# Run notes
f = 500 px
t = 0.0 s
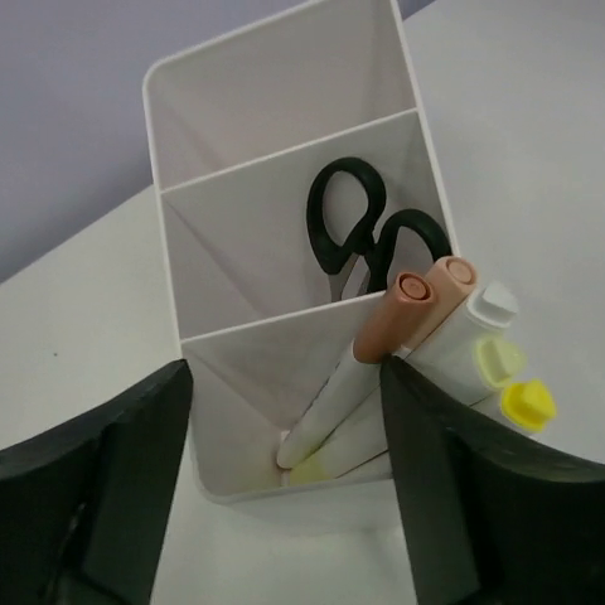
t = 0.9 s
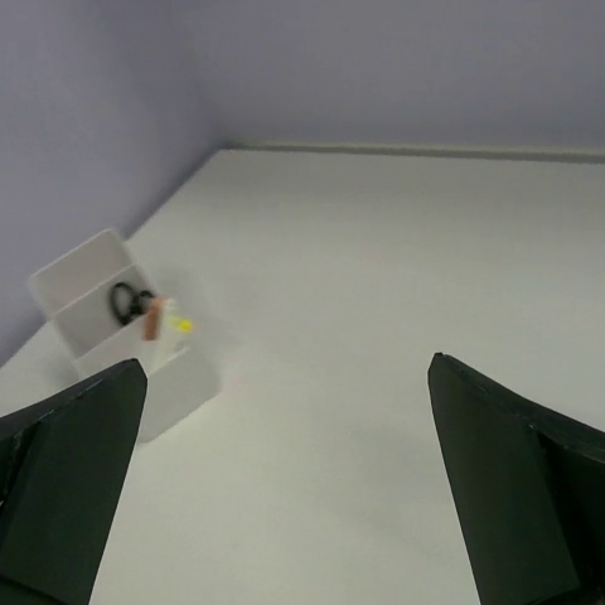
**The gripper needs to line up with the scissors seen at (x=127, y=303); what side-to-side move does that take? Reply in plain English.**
The arm's lateral step to align the jaws with the scissors seen at (x=127, y=303) is 0.16 meters to the left.

